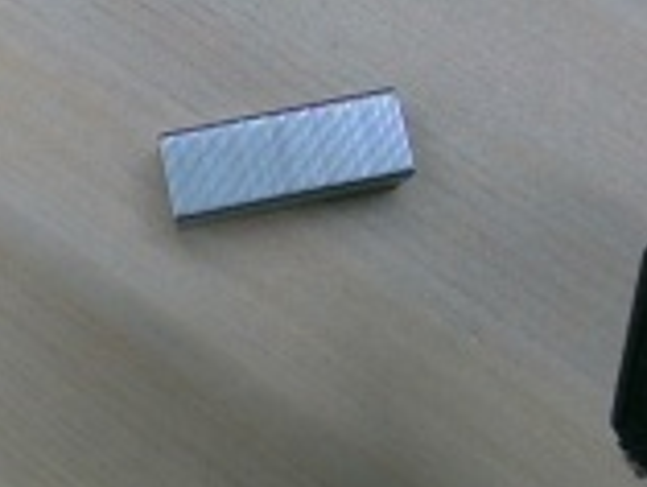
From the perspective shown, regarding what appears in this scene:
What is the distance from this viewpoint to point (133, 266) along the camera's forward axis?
0.130 m

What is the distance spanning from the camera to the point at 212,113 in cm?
13.5

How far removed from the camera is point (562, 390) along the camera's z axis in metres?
0.137

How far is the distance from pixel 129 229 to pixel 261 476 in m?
0.041

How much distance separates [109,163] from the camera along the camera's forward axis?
131mm

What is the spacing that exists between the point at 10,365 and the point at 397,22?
7.8 cm

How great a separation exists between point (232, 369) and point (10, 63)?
0.057 metres

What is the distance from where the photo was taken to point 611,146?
142 mm

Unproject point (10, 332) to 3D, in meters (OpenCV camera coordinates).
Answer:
(-0.046, 0.013, 0.127)

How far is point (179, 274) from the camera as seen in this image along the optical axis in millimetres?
131

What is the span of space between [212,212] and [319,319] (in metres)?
0.023

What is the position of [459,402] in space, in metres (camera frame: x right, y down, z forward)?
(0.018, 0.023, 0.135)

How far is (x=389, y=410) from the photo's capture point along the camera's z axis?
13.3 centimetres

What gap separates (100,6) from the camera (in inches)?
5.28

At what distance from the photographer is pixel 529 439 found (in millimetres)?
136

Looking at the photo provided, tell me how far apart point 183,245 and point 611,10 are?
7.4cm

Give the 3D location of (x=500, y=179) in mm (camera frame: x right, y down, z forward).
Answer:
(25, -9, 139)

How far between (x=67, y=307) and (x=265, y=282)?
0.029 m
